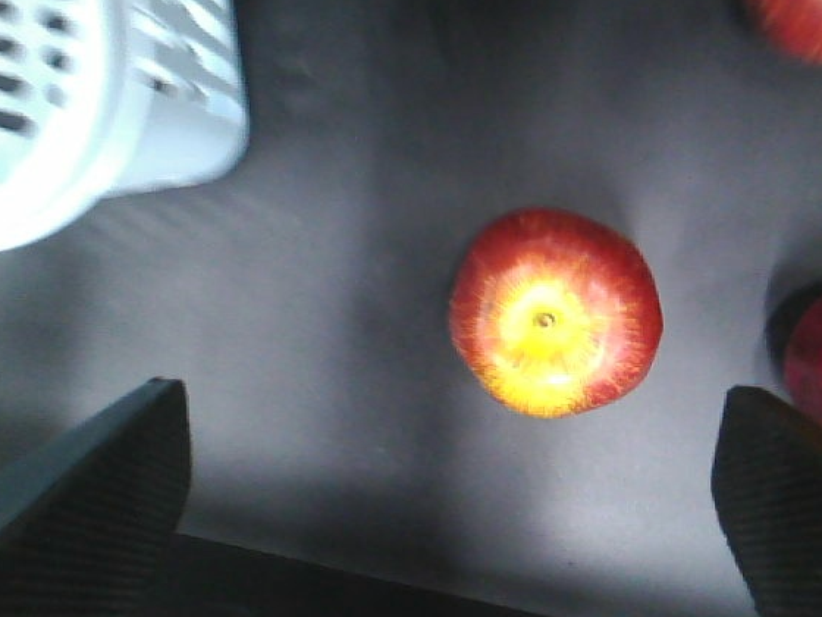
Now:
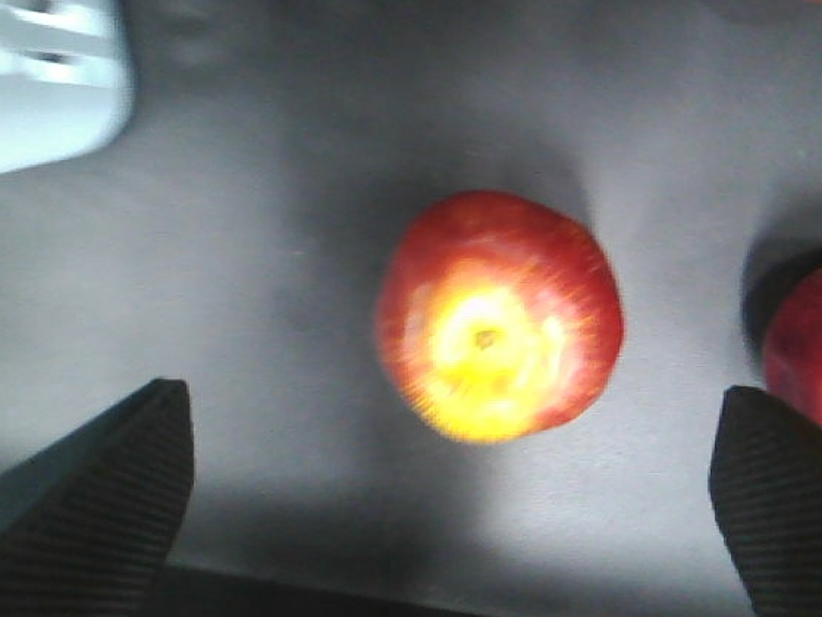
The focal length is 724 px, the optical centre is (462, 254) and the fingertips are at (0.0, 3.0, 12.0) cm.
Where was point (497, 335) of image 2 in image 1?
[555, 316]
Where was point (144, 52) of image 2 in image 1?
[257, 102]
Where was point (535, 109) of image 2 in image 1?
[585, 152]
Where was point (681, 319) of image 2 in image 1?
[712, 335]
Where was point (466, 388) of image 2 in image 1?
[527, 361]
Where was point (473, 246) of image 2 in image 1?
[534, 244]
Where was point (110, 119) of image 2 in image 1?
[232, 150]
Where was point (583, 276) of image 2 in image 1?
[627, 270]
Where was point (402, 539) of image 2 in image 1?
[454, 532]
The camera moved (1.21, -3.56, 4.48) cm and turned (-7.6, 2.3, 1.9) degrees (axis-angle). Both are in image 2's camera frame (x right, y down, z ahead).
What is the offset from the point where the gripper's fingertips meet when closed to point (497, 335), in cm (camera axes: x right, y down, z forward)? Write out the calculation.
Same point in image 1: (555, 316)
Lens distortion: small
Corrected for the turn = (555, 316) rotated by (7.6, -2.3, -1.9) degrees = (526, 217)
Disparity in y = 217 - 335 = -118 px
Pixels from centre = 217 - 254 = -37 px
Depth = (focal length · move down - pixels from centre · move ahead) / disparity = (724 · (-3.56) - (-37) · 4.48) / (-118) = (-2577.44 - (-165.76)) / (-118) = -2411.68 / (-118) = 20.4 cm
Right of the camera = (x - centre x) · depth / focal length = (497 - 462) · 20.4 / 724 = 1.0 cm
Down from the camera = (y - centre y) · depth / focal length = (335 - 254) · 20.4 / 724 = 2.3 cm
Offset = (right, down, depth) - fingertips = (1.0, 2.3, 20.4) - (0.0, 3.0, 12.0) = (1.0, -0.7, 8.4) cm
Between the fingers? no
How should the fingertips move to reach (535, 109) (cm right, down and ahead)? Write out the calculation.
Same point in image 1: (585, 152)
Lens distortion: small
Corrected for the turn = (585, 152) rotated by (7.6, -2.3, -1.9) degrees = (553, 49)
Disparity in y = 49 - 109 = -60 px
Pixels from centre = 49 - 254 = -205 px
Depth = (focal length · move down - pixels from centre · move ahead) / disparity = (724 · (-3.56) - (-205) · 4.48) / (-60) = (-2577.44 - (-918.4)) / (-60) = -1659.04 / (-60) = 27.7 cm
Right of the camera = (x - centre x) · depth / focal length = (535 - 462) · 27.7 / 724 = 2.8 cm
Down from the camera = (y - centre y) · depth / focal length = (109 - 254) · 27.7 / 724 = -5.5 cm
Offset = (right, down, depth) - fingertips = (2.8, -5.5, 27.7) - (0.0, 3.0, 12.0) = (2.8, -8.5, 15.7) cm
Between the fingers? no
